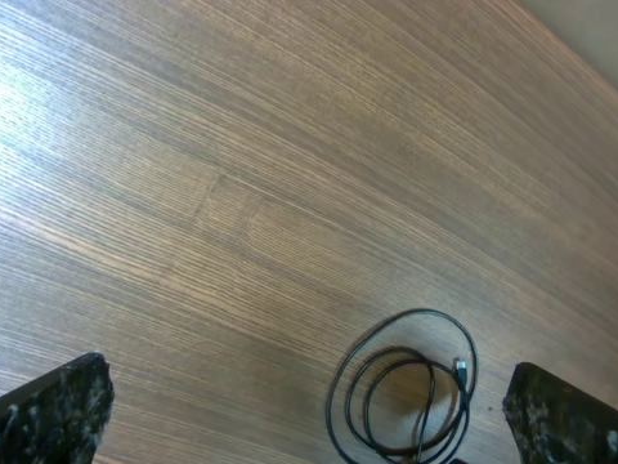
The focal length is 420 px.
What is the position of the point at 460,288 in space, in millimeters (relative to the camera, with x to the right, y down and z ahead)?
(141, 52, 387)

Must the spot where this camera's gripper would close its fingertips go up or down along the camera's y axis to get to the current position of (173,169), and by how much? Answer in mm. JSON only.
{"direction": "up", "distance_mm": 80}

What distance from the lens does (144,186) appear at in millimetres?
303

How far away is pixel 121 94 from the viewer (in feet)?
0.974

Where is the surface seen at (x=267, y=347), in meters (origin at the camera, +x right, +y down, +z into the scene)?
(-0.033, 0.092, 0.334)

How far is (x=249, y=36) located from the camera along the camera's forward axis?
12.67 inches

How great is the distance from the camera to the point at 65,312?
290mm

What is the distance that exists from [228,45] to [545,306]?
385mm

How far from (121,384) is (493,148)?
37.6 centimetres

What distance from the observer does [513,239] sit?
0.403 meters

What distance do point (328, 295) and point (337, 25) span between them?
224mm

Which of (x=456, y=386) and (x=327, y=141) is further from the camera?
(x=456, y=386)

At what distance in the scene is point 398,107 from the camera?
36.2 cm

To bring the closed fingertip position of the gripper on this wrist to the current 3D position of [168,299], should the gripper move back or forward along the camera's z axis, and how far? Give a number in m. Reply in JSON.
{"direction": "forward", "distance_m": 0.215}

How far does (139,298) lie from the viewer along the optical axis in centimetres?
30.5

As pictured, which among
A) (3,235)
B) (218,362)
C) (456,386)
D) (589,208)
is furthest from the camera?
(589,208)

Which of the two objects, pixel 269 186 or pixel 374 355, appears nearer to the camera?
pixel 269 186

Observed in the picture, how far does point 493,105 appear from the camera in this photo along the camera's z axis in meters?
0.391

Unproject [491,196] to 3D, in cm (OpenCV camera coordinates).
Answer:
(17.3, -3.4, 39.4)

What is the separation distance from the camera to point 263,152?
0.328 metres

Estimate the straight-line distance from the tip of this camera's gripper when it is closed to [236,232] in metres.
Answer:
0.238

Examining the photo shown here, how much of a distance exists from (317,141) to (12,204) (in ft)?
0.725

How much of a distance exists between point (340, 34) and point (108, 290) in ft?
0.884

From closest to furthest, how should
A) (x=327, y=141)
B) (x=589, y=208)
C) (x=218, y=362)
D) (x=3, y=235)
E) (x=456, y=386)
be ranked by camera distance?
(x=3, y=235), (x=218, y=362), (x=327, y=141), (x=456, y=386), (x=589, y=208)

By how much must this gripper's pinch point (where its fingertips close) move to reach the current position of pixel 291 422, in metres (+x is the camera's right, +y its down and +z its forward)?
(-0.015, 0.122, 0.247)

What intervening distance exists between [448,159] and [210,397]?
0.940 ft

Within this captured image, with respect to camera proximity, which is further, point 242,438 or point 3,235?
point 242,438
